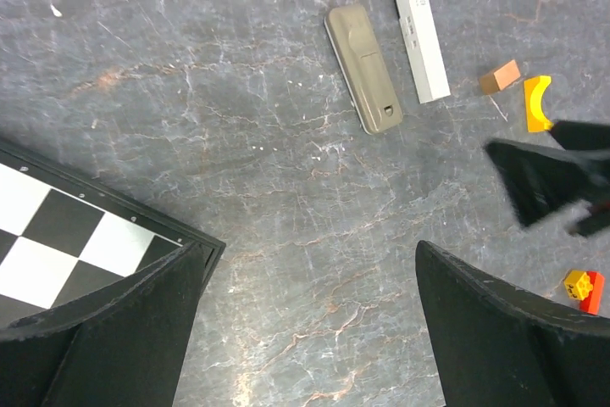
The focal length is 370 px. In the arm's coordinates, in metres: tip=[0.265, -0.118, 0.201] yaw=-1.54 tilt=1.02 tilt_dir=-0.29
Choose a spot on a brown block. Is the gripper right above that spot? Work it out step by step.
Brown block: pixel (503, 75)
Spot straight below the gripper: (221, 239)
Error right in the image ≈ 0.360 m
Error up in the image ≈ 0.201 m
Image right, in the arm's axes = (cos(yaw), sin(yaw)) = (cos(-1.54), sin(-1.54)) = (0.031, -1.000)
Image up, in the arm's axes = (-sin(yaw), cos(yaw)) = (1.000, 0.031)
Move = error right × image right + error up × image up = 0.360 × (0.031, -1.000) + 0.201 × (1.000, 0.031) = (0.212, -0.354) m
Target = tip + move = (0.265, -0.118) + (0.212, -0.354) = (0.477, -0.472) m
Distance to move = √(0.212² + (-0.354)²) = 0.413 m
Lined up (within 0.02 m)? 0.413 ≥ 0.02, so no
